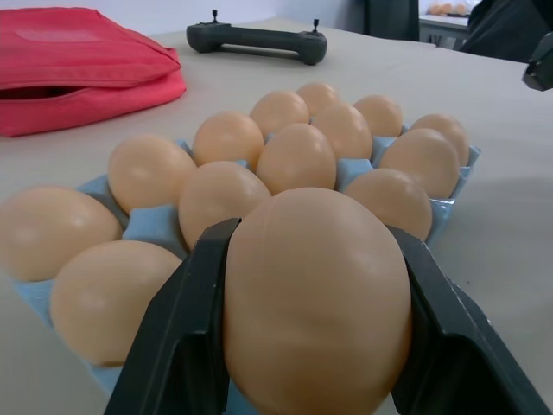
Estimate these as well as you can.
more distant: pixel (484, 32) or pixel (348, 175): pixel (484, 32)
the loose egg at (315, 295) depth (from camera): 6.0 cm
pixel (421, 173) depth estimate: 16.9 cm
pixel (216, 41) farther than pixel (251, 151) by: 32.8 cm
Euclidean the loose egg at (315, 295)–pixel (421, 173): 13.2 cm
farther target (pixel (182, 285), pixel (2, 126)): pixel (2, 126)
